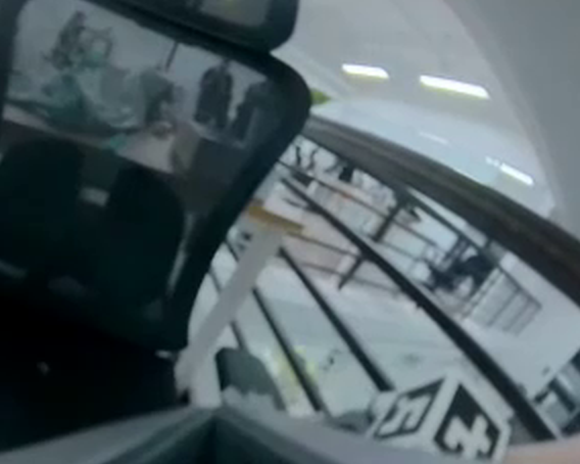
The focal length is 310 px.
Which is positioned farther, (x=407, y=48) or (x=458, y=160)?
(x=458, y=160)

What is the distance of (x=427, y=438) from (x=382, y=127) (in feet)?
19.905

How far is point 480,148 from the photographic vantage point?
4.776m

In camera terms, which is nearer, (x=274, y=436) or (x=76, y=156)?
(x=274, y=436)

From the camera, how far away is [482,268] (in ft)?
14.201

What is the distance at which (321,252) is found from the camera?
243.1 centimetres

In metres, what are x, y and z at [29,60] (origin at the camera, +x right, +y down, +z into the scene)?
(-0.357, -0.265, 0.311)

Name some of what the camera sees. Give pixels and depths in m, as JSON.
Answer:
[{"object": "chair", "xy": [107, 164], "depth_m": 0.387}]

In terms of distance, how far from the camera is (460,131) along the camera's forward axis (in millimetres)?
4968

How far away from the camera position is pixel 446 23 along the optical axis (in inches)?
136.88

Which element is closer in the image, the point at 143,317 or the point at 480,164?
the point at 143,317

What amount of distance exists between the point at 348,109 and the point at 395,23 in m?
2.142

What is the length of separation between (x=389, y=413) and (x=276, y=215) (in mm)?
526

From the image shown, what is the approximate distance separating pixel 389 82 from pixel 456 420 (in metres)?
6.371

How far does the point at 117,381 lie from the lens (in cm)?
42.1

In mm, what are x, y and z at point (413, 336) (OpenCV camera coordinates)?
(1157, 924, 2730)

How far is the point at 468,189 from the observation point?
0.535 meters

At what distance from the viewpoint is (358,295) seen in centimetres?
266.1
